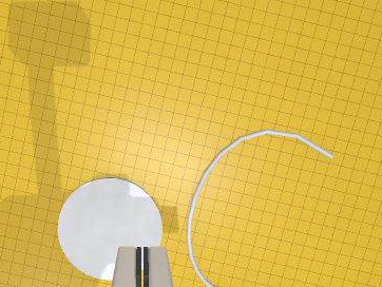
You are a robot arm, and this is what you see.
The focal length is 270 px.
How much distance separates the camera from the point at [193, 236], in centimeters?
24.7 cm
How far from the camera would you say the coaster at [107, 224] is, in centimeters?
22.8 cm
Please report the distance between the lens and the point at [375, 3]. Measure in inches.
10.4 in
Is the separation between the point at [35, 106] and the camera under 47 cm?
yes
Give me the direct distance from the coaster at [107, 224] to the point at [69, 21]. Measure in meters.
0.178 m
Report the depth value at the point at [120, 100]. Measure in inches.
9.0 in
